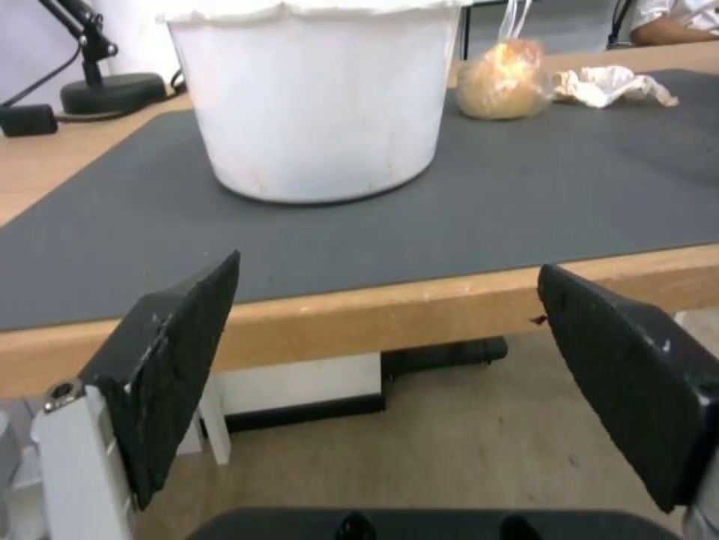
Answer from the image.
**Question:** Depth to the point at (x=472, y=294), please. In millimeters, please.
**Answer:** 175

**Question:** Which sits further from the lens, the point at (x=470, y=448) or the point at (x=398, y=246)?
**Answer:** point at (x=470, y=448)

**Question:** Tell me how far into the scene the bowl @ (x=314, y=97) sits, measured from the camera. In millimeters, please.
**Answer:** 205

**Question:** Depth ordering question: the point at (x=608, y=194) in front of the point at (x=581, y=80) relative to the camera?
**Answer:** Yes

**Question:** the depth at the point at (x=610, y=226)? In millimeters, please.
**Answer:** 209

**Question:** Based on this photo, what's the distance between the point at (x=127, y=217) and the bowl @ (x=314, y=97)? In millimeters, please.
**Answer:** 147

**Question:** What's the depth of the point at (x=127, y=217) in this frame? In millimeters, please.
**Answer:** 246

